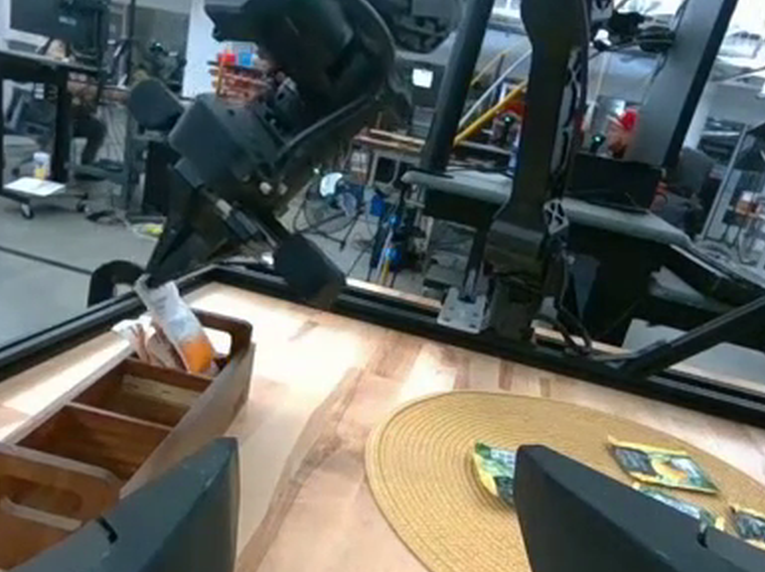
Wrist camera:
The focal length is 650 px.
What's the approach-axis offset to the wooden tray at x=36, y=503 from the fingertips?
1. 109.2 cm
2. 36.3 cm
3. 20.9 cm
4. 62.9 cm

3. 20.9 cm

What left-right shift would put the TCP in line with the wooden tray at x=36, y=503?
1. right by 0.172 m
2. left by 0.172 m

2. left by 0.172 m

